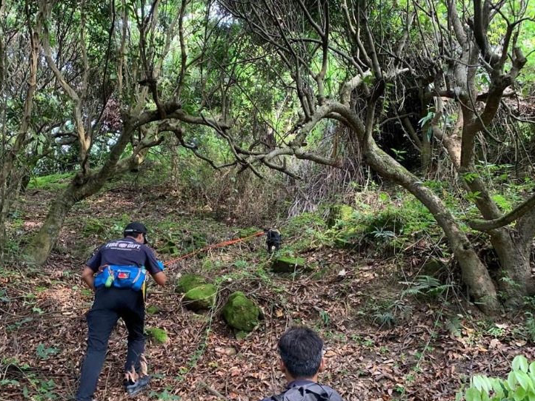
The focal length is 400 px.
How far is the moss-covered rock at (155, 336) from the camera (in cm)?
485.2
